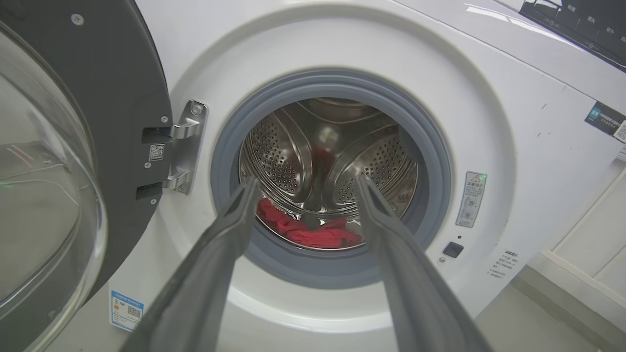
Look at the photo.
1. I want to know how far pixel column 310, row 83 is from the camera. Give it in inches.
11.7 inches
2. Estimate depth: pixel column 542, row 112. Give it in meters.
0.265 meters
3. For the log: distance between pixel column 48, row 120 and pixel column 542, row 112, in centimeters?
47.6 centimeters
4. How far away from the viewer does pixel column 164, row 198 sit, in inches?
14.6 inches
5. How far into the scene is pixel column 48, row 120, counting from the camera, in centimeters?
17.9 centimeters
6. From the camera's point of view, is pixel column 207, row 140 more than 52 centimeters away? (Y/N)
N
